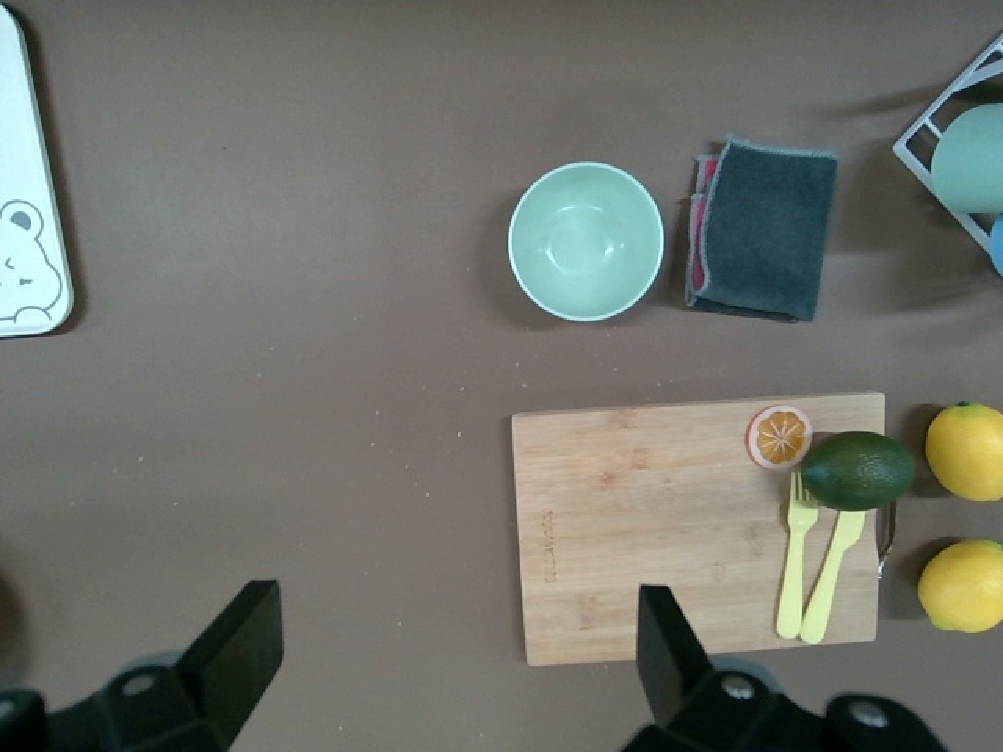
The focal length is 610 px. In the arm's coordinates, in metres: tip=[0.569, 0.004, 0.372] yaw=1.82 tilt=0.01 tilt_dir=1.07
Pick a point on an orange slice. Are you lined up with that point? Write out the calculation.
Orange slice: pixel (778, 437)
Going straight down, the gripper lands at: (487, 395)
Error right in the image: about 0.254 m
Error up in the image: about -0.040 m
Image right, in the arm's axes = (cos(yaw), sin(yaw)) = (cos(1.82), sin(1.82)) = (-0.247, 0.969)
Image up, in the arm's axes = (-sin(yaw), cos(yaw)) = (-0.969, -0.247)
Move = error right * image right + error up * image up = 0.254 * (-0.247, 0.969) + (-0.040) * (-0.969, -0.247) = (-0.024, 0.256) m
New position = tip + move = (0.569, 0.004) + (-0.024, 0.256) = (0.545, 0.260) m
Length of the move = sqrt((-0.024)^2 + 0.256^2) = 0.257 m
Lined up (within 0.02 m)? 0.257 >= 0.02, so no
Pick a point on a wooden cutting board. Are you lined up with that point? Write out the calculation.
Wooden cutting board: pixel (649, 494)
Going straight down, the gripper lands at: (487, 395)
Error right in the image: about 0.143 m
Error up in the image: about -0.090 m
Image right, in the arm's axes = (cos(yaw), sin(yaw)) = (cos(1.82), sin(1.82)) = (-0.247, 0.969)
Image up, in the arm's axes = (-sin(yaw), cos(yaw)) = (-0.969, -0.247)
Move = error right * image right + error up * image up = 0.143 * (-0.247, 0.969) + (-0.090) * (-0.969, -0.247) = (0.052, 0.161) m
New position = tip + move = (0.569, 0.004) + (0.052, 0.161) = (0.621, 0.165) m
Length of the move = sqrt(0.052^2 + 0.161^2) = 0.169 m
Lined up (within 0.02 m)? 0.169 >= 0.02, so no
